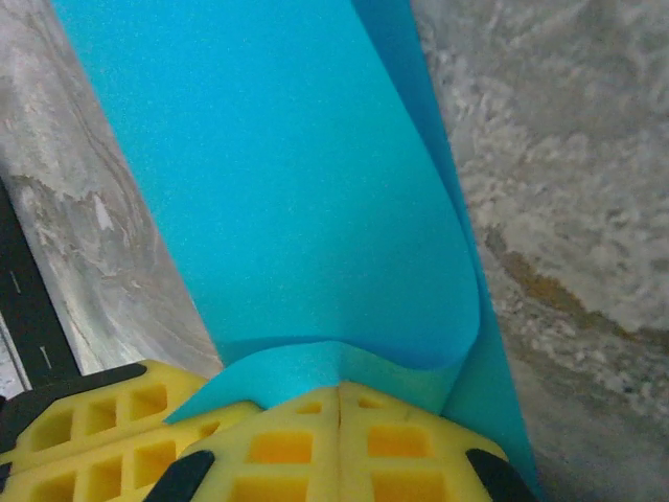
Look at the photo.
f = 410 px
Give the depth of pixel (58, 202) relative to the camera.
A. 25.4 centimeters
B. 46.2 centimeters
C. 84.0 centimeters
A. 25.4 centimeters
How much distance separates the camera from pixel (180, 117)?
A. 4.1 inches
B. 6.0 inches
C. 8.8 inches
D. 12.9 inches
A. 4.1 inches
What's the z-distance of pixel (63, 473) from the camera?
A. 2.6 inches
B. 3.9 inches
B. 3.9 inches
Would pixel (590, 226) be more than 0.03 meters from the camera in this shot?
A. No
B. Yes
B. Yes
